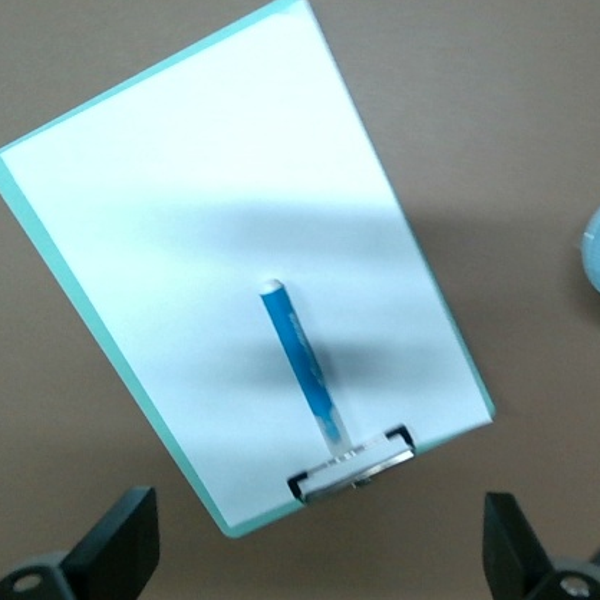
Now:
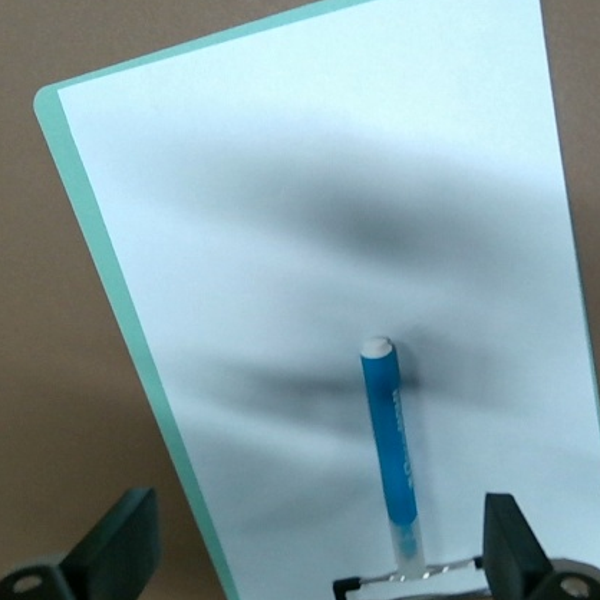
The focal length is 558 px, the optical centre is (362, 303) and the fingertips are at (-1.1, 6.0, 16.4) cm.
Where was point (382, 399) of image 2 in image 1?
[282, 322]
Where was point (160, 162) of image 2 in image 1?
[86, 192]
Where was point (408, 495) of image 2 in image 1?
[321, 391]
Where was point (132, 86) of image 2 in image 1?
[55, 142]
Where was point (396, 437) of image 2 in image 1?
[300, 347]
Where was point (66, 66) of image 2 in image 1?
[3, 136]
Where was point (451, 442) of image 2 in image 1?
[343, 346]
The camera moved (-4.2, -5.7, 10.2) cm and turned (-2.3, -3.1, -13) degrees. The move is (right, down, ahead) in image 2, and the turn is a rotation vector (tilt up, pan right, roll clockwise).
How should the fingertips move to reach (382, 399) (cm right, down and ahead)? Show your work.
Match in image 1: (282, 322)
Lens distortion: small
With the camera's turn undone = (282, 322) rotated by (2.3, 3.1, 13) degrees = (313, 285)
Parallax in y = 285 - 399 = -114 px
Pixels from centre = 285 - 303 = -18 px
Depth = (focal length * move down - pixels from centre * move ahead) / parallax = (558 * (-5.7) - (-18) * 10.2) / (-114) = (-3180.6 - (-183.6)) / (-114) = -2997 / (-114) = 26.3 cm
Right of the camera = (x - centre x) * depth / focal length = (382 - 362) * 26.3 / 558 = 0.9 cm
Down from the camera = (y - centre y) * depth / focal length = (399 - 303) * 26.3 / 558 = 4.5 cm
Offset = (right, down, depth) - fingertips = (0.9, 4.5, 26.3) - (-1.1, 6.0, 16.4) = (2.0, -1.5, 9.9) cm
Between the fingers? no
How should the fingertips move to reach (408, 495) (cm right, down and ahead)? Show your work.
Match in image 1: (321, 391)
Lens distortion: small
With the camera's turn undone = (321, 391) rotated by (2.3, 3.1, 13) degrees = (335, 360)
Parallax in y = 360 - 495 = -135 px
Pixels from centre = 360 - 303 = 57 px
Depth = (focal length * move down - pixels from centre * move ahead) / parallax = (558 * (-5.7) - 57 * 10.2) / (-135) = (-3180.6 - 581.4) / (-135) = -3762 / (-135) = 27.9 cm
Right of the camera = (x - centre x) * depth / focal length = (408 - 362) * 27.9 / 558 = 2.3 cm
Down from the camera = (y - centre y) * depth / focal length = (495 - 303) * 27.9 / 558 = 9.6 cm
Offset = (right, down, depth) - fingertips = (2.3, 9.6, 27.9) - (-1.1, 6.0, 16.4) = (3.4, 3.6, 11.5) cm
Between the fingers? no
